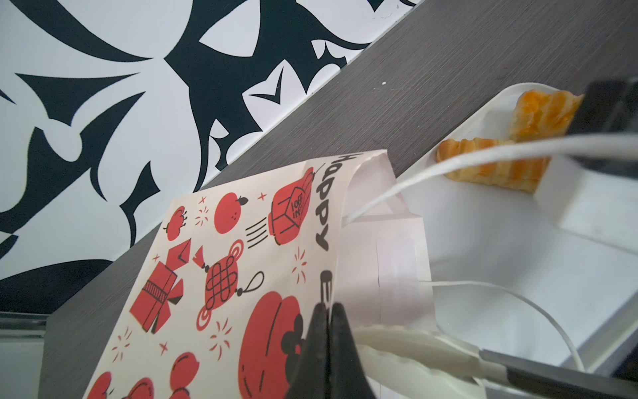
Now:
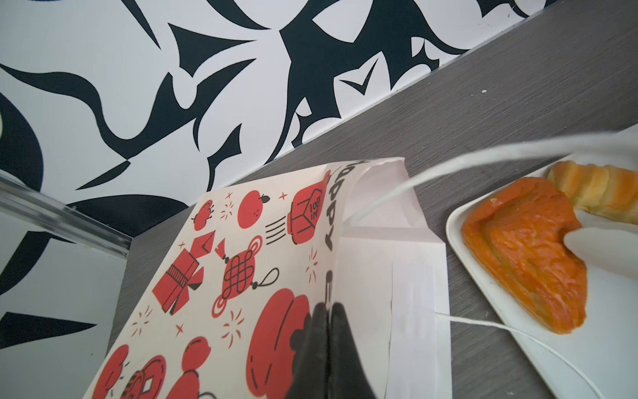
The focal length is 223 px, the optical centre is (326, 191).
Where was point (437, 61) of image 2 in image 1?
[343, 58]
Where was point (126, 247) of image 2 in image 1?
[43, 328]
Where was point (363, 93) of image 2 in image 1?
[278, 102]
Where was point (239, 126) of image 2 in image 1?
[148, 164]
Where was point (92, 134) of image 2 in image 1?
out of view
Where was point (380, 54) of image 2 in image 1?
[284, 62]
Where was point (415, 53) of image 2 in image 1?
[320, 55]
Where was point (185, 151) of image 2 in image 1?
[87, 205]
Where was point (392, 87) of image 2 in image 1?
[306, 91]
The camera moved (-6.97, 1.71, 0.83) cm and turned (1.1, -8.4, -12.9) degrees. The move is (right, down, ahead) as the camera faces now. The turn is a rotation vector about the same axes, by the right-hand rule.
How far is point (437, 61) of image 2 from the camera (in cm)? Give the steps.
Same point in image 1: (343, 58)
Lens distortion: small, but non-square pixels can throw off triangulation
Estimated depth ≈ 48.0 cm
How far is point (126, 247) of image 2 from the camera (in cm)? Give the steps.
Same point in image 1: (43, 328)
Lens distortion: small, but non-square pixels can throw off triangulation
Estimated depth ≈ 47.7 cm
